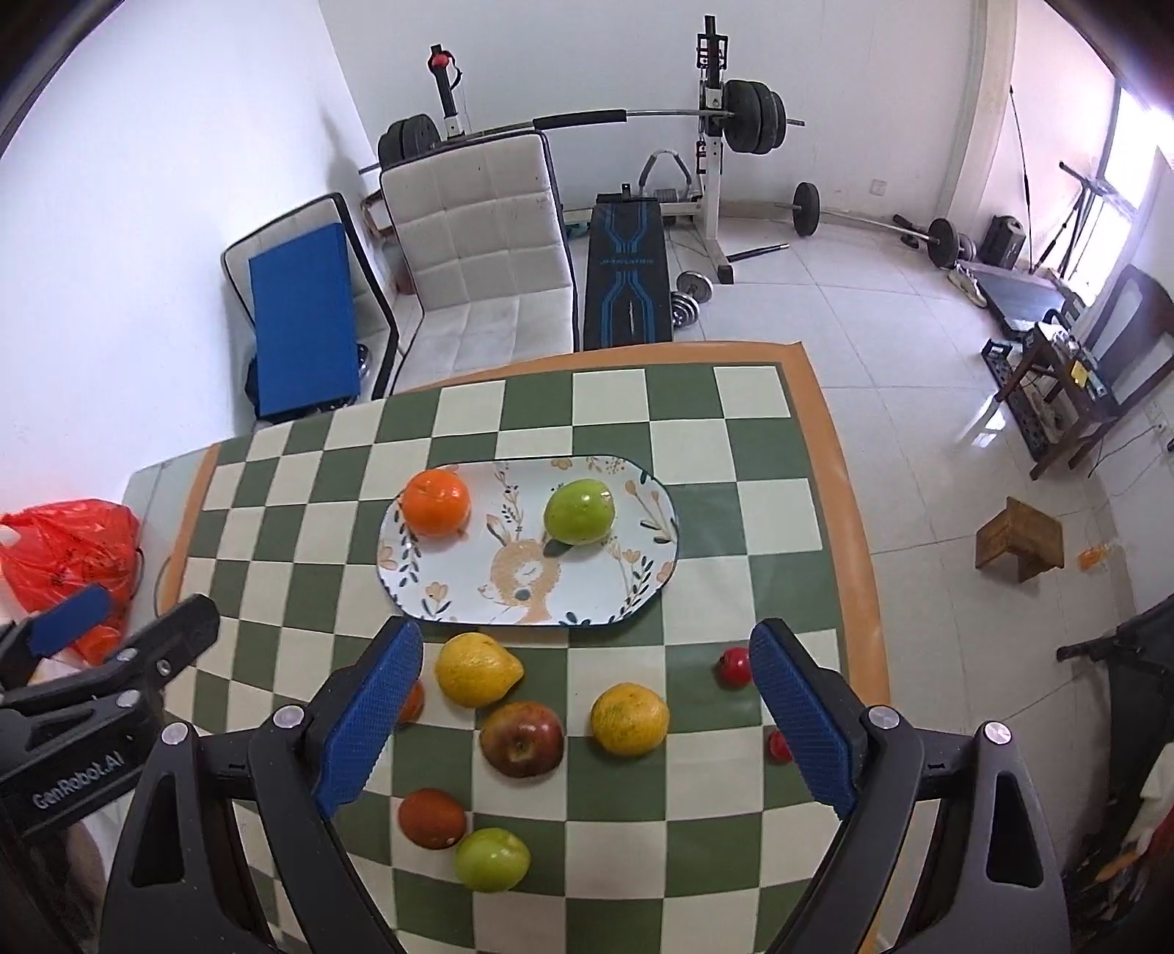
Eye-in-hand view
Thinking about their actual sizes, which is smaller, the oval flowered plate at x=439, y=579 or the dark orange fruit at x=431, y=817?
dark orange fruit
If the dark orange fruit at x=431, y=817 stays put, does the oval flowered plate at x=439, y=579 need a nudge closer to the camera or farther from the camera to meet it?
closer
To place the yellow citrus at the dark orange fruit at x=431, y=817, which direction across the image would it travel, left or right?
left
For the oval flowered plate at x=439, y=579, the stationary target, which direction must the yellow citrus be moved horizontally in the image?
left
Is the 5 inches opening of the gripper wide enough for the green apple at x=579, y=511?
Yes.
